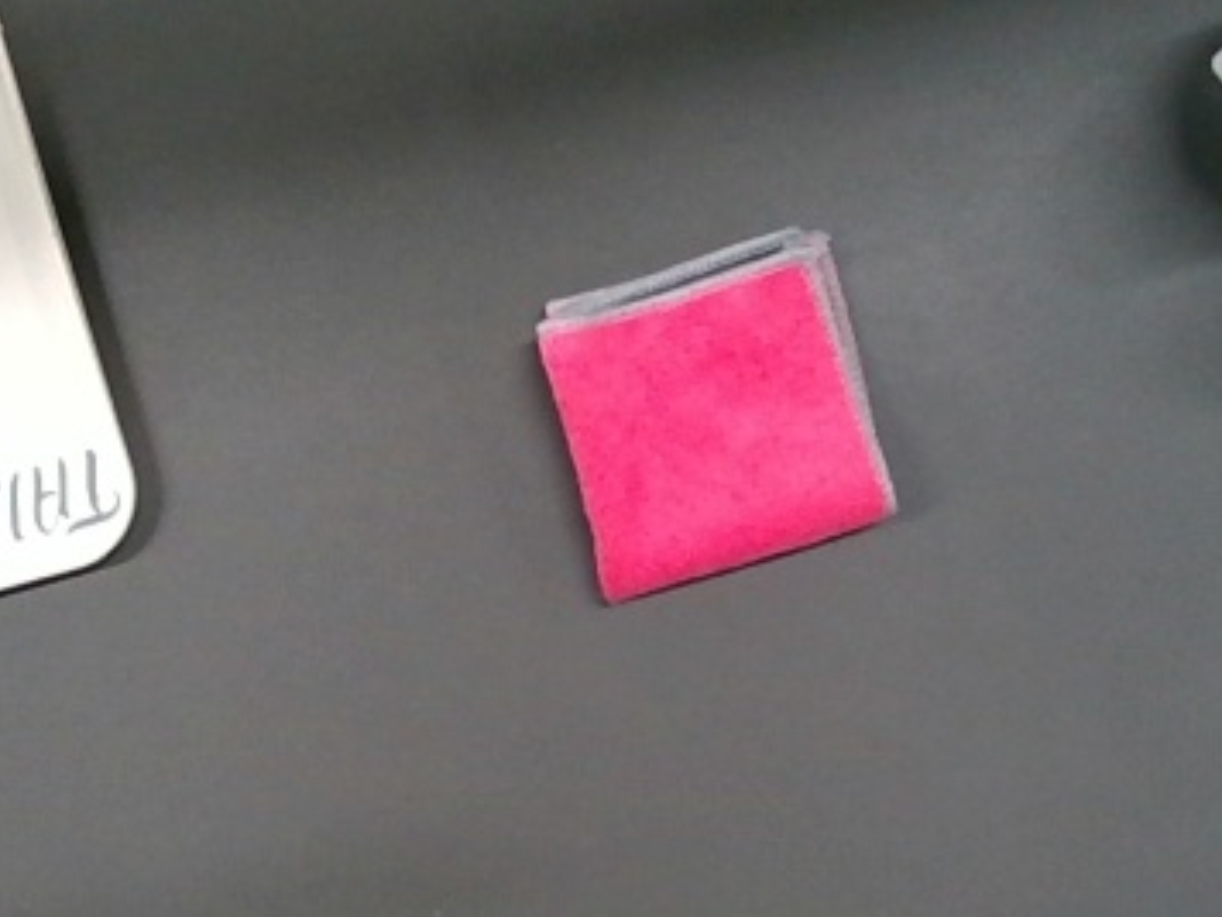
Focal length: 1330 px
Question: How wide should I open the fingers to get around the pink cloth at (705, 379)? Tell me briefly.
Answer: The pink cloth at (705, 379) has a width of 11.7 centimeters.

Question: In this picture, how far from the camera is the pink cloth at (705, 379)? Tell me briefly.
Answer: From the viewpoint of this photo, the pink cloth at (705, 379) is 52.3 centimeters away.

